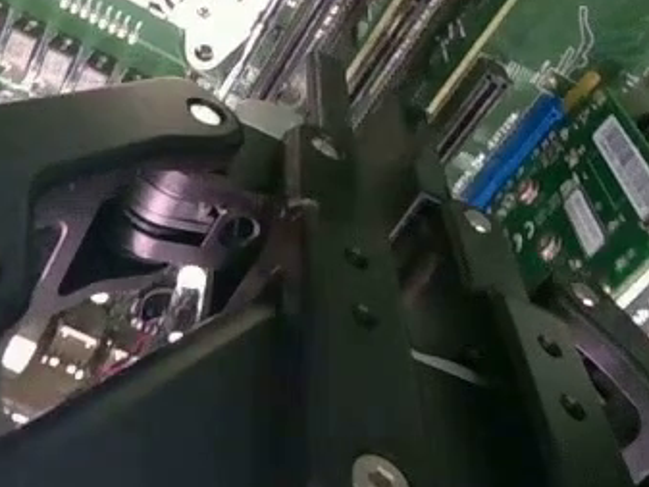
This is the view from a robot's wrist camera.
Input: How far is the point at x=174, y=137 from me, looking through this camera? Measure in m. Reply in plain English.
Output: 0.104 m or so.
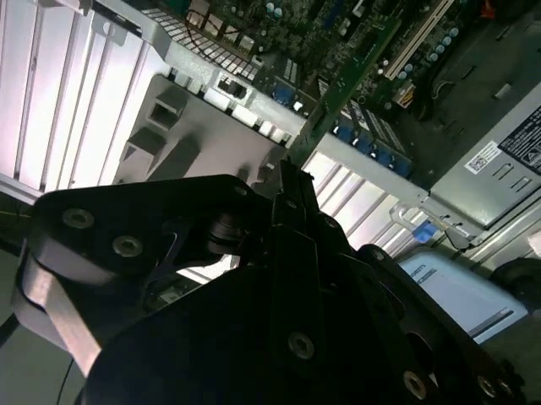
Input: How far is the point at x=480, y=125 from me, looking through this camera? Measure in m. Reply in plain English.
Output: 0.252 m or so.
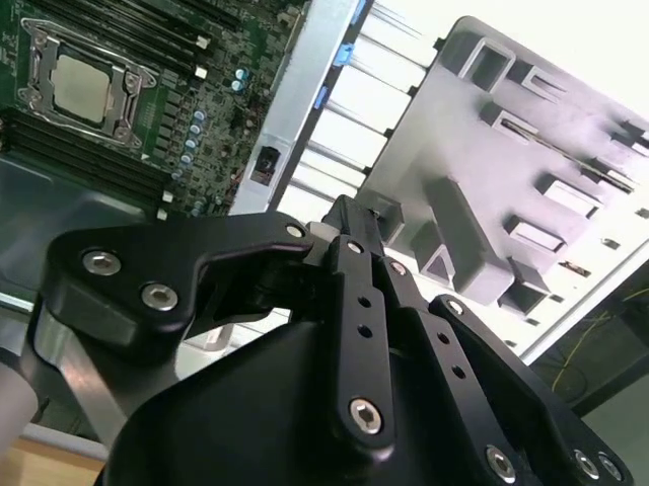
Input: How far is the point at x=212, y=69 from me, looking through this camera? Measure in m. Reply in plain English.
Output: 0.306 m or so.
